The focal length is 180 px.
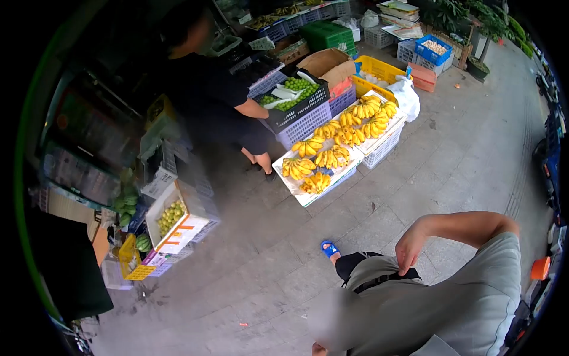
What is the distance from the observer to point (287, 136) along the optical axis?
1.33 metres

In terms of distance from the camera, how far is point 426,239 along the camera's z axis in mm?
1118

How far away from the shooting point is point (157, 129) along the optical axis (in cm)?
162.0

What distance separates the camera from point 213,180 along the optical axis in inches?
75.39

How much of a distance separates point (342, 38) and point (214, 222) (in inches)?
90.88

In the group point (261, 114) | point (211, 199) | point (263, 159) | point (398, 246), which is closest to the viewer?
point (398, 246)

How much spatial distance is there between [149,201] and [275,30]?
257.0 cm

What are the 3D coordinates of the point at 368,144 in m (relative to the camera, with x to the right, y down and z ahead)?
(0.570, -0.261, 1.272)

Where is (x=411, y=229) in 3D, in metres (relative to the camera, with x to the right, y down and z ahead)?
(0.301, 0.128, 0.380)

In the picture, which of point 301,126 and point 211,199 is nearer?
point 301,126

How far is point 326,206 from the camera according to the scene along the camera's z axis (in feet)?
4.97

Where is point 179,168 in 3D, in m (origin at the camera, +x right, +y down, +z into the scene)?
(-1.075, -0.103, 1.504)

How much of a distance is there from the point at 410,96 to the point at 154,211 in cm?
261.5

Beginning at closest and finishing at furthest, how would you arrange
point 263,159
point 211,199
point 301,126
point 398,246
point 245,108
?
point 398,246 < point 245,108 < point 301,126 < point 263,159 < point 211,199

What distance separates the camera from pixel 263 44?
1403 millimetres

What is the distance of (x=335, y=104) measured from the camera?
5.182ft

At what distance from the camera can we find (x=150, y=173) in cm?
140.7

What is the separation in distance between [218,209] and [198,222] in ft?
1.47

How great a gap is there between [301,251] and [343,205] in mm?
516

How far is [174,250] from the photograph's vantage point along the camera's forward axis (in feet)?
4.45

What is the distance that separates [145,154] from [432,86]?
3.27m

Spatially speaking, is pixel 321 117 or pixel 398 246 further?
pixel 321 117
